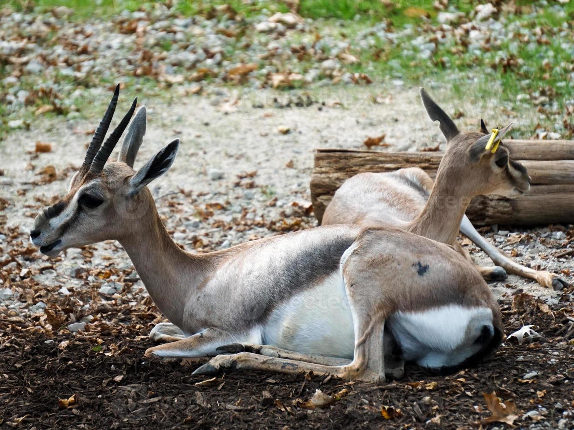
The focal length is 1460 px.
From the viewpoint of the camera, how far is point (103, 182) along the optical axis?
10047 mm

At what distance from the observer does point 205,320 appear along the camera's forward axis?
33.1ft

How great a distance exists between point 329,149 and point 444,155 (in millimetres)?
3201

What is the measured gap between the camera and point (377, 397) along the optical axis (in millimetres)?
8277

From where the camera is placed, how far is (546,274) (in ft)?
40.0

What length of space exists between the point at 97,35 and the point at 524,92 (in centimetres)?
1019

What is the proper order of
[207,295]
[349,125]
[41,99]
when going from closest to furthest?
[207,295] < [349,125] < [41,99]

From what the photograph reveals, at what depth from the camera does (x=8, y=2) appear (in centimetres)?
3083

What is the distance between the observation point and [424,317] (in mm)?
8872

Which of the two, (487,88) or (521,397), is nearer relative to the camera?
(521,397)

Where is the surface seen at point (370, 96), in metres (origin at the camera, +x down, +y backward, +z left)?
(-1.77, -21.82, -1.26)

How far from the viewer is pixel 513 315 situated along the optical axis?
35.9ft

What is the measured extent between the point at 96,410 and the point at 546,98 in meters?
12.3

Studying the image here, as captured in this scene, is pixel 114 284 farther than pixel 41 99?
No

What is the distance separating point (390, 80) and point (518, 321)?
41.2 ft

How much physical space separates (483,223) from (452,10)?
41.9 feet

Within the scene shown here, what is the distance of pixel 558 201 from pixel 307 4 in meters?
14.7

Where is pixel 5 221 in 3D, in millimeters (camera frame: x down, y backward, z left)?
(80, -17090, 3310)

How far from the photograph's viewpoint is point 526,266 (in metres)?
13.1

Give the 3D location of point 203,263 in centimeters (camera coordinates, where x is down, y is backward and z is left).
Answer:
(36, -1069, 62)

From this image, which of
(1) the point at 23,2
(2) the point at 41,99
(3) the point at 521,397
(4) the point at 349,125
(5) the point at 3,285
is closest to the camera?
(3) the point at 521,397

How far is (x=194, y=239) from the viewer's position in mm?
15760

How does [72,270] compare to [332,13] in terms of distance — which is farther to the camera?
[332,13]
